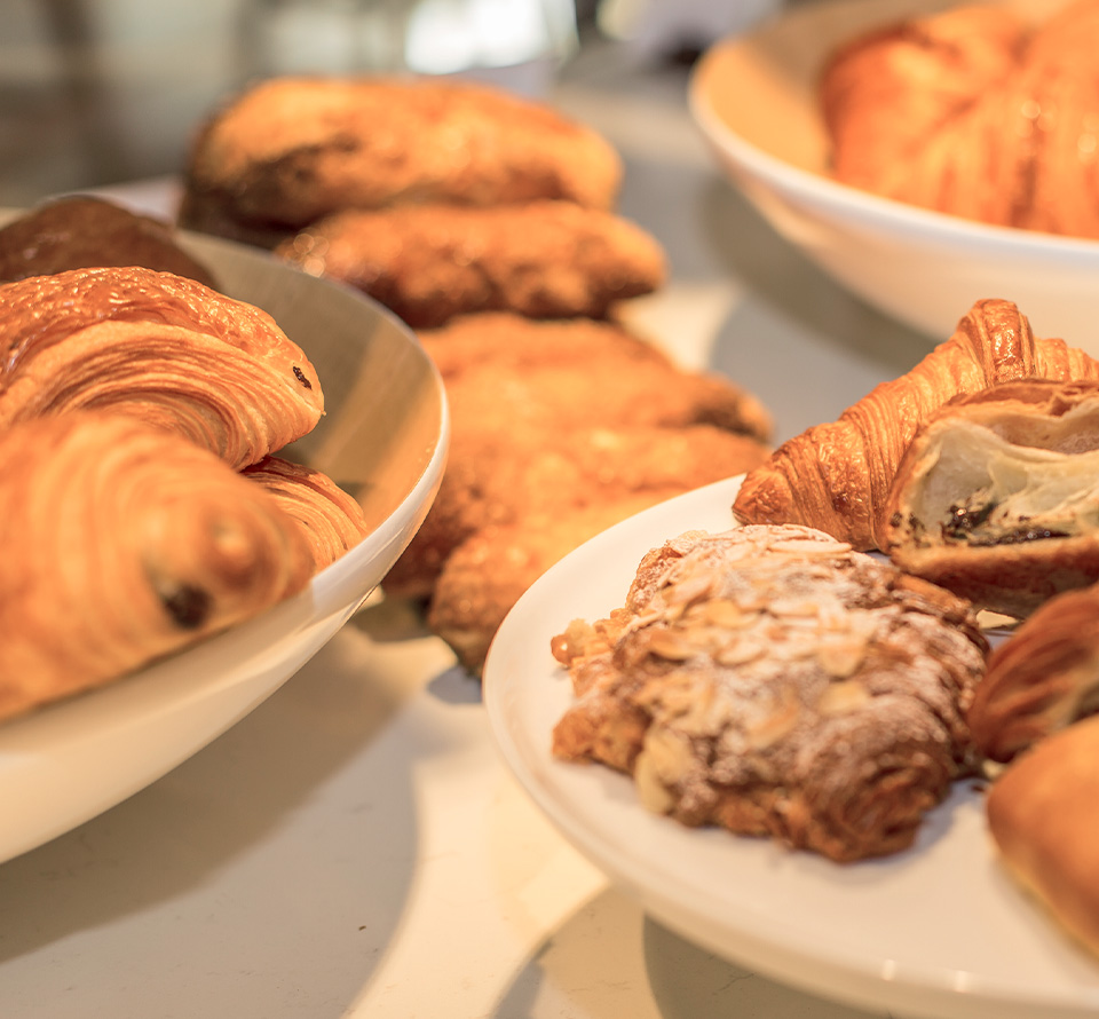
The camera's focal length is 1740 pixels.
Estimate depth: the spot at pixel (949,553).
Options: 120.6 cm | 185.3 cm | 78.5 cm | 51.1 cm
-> 51.1 cm
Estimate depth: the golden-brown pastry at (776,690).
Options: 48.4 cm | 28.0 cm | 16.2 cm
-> 48.4 cm
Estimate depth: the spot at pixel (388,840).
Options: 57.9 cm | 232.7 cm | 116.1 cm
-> 57.9 cm
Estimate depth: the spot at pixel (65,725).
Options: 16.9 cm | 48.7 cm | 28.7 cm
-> 48.7 cm
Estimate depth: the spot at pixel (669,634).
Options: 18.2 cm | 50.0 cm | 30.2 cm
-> 50.0 cm
